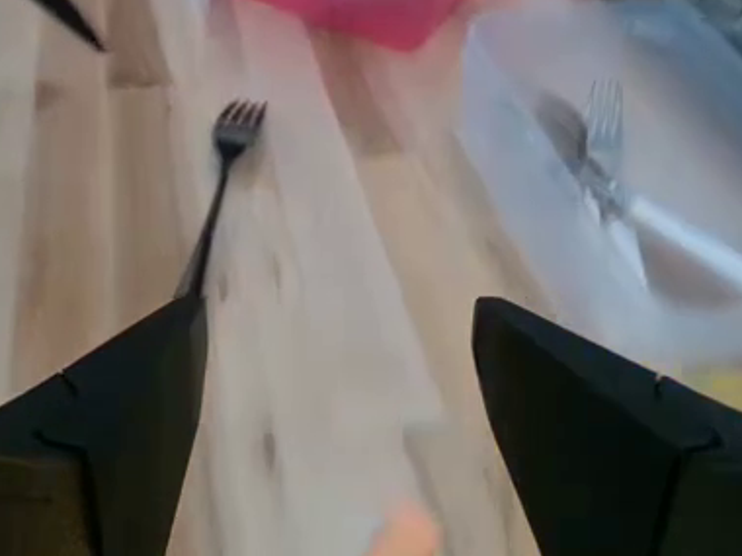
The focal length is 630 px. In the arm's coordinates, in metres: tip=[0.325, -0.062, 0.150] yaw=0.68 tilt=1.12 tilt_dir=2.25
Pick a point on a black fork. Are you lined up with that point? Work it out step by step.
Black fork: pixel (237, 127)
Going straight down, the gripper lands: below the picture
Error right in the picture ≈ -0.036 m
Error up in the picture ≈ 0.217 m
Picture right, in the arm's axes = (cos(yaw), sin(yaw)) = (cos(0.68), sin(0.68)) = (0.778, 0.629)
Picture up, in the arm's axes = (-sin(yaw), cos(yaw)) = (-0.629, 0.778)
Move = error right · picture right + error up · picture up = -0.036 · (0.778, 0.629) + 0.217 · (-0.629, 0.778) = (-0.165, 0.146) m
New position = tip + move = (0.325, -0.062) + (-0.165, 0.146) = (0.160, 0.084) m
Distance to move = √((-0.165)² + 0.146²) = 0.220 m
Lined up (within 0.02 m)? 0.220 ≥ 0.02, so no
